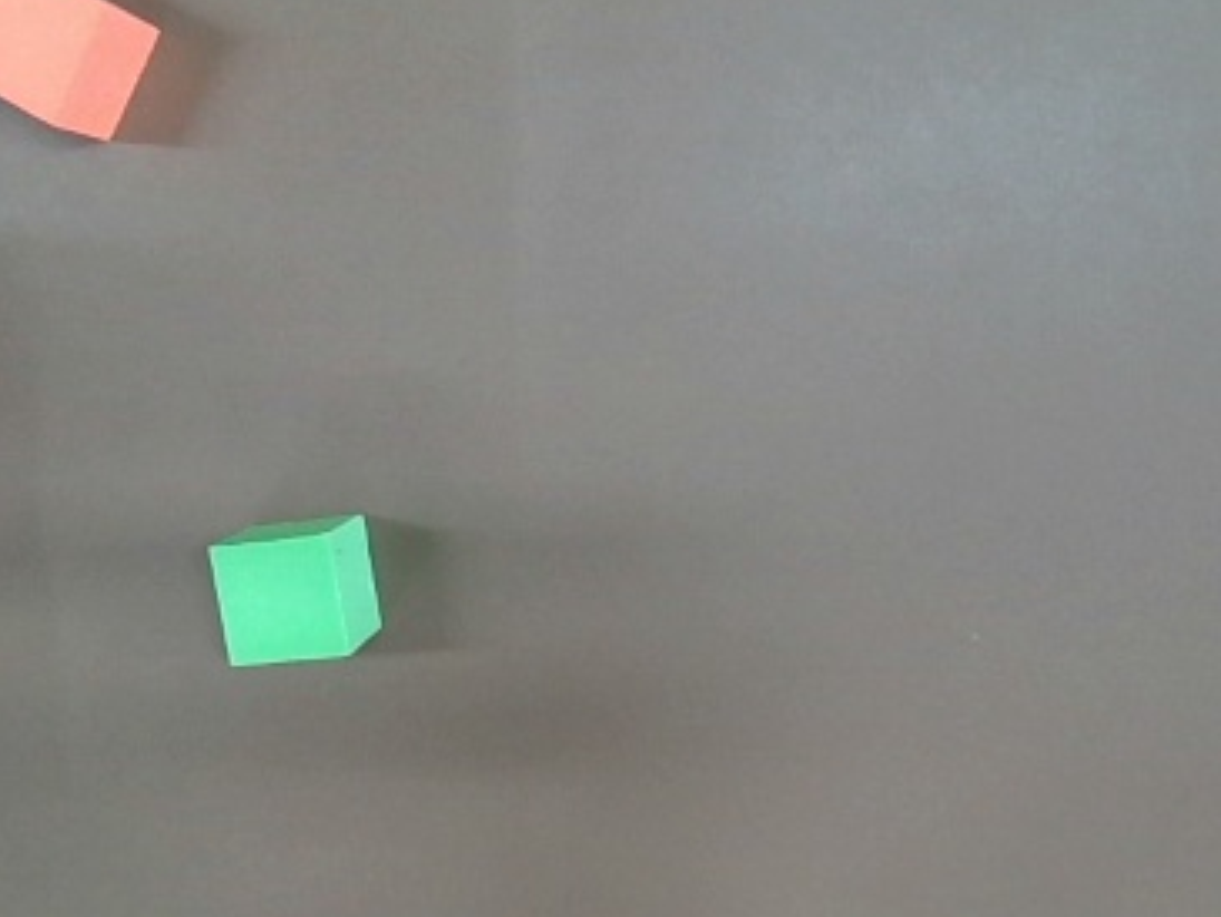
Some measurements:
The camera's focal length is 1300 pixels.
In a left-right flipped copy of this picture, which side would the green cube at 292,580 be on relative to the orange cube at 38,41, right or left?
Left.

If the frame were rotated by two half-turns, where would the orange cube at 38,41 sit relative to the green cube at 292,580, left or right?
Left.

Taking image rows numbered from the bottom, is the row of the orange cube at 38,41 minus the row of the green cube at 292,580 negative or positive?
Positive.

